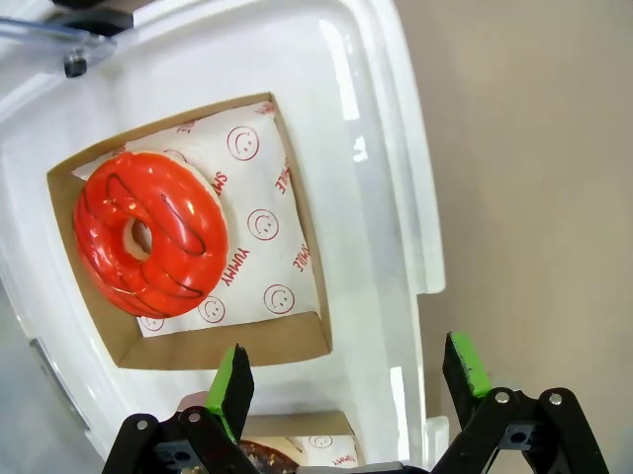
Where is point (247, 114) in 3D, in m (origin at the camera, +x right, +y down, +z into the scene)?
(-0.035, -0.065, 0.173)

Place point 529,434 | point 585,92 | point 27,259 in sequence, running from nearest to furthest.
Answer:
point 529,434 → point 585,92 → point 27,259

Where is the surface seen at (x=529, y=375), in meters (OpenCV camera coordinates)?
(0.160, 0.101, 0.223)

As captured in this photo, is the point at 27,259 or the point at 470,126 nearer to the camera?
the point at 470,126

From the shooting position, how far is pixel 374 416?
0.228 meters

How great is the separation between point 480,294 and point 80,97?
276 mm

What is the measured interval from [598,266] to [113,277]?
306 millimetres

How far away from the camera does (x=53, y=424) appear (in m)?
0.215

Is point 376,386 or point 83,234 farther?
point 376,386

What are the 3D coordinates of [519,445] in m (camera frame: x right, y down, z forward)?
(0.063, 0.063, 0.085)

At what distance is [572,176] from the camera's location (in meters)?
0.178

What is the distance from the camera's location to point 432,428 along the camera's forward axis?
21.0cm

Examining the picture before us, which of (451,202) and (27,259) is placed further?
(27,259)

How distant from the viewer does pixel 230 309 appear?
0.211m

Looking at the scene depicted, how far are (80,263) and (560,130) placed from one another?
294 mm

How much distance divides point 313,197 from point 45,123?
0.617 ft

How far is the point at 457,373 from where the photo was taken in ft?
0.388

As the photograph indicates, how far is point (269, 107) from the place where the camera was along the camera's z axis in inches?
6.74

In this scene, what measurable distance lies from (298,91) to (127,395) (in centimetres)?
26.1

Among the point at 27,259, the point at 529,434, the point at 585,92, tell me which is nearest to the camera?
the point at 529,434

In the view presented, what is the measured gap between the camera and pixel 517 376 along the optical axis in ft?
0.732

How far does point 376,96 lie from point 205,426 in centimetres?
14.8

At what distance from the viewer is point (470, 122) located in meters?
0.175
